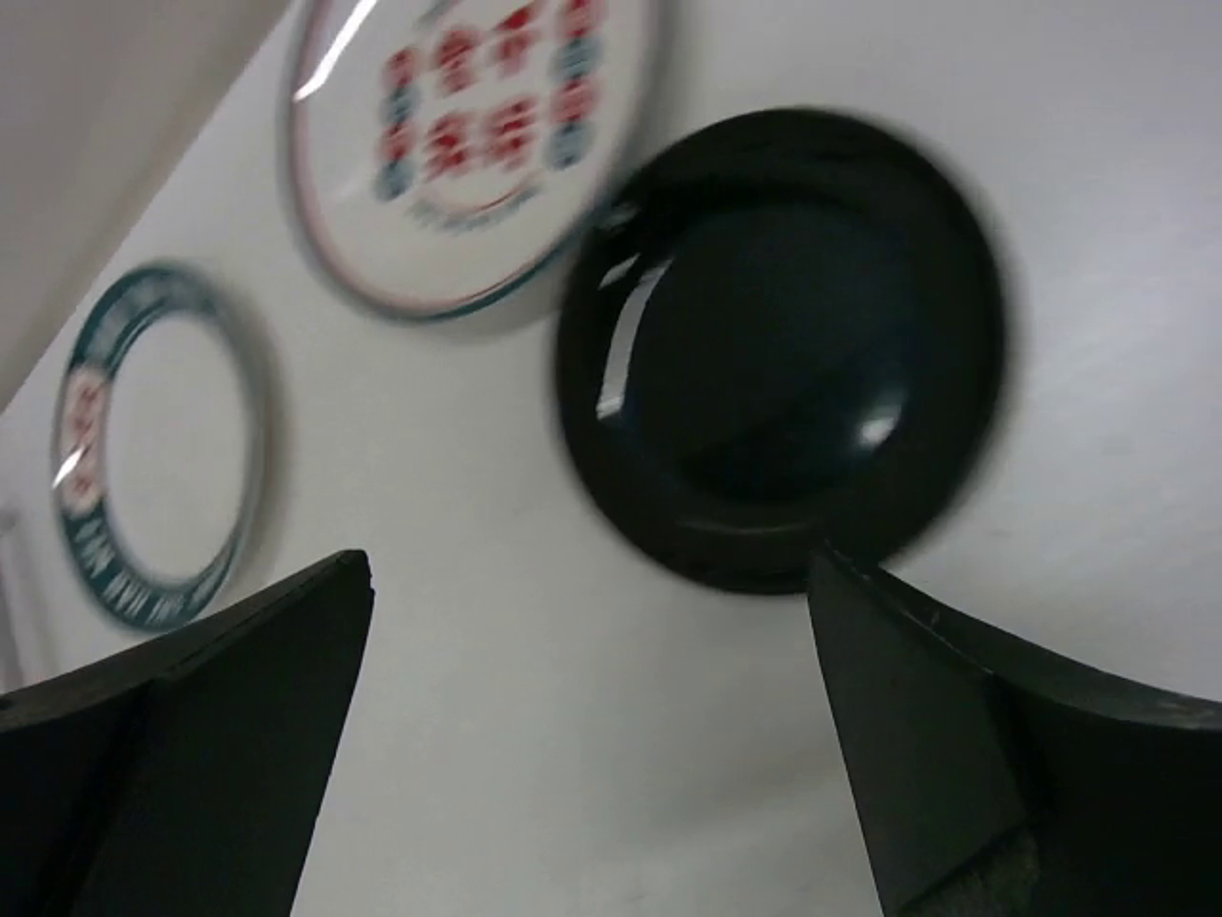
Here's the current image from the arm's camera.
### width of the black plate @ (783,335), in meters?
0.143 meters.

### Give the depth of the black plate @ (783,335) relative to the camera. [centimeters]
24.1 centimeters.

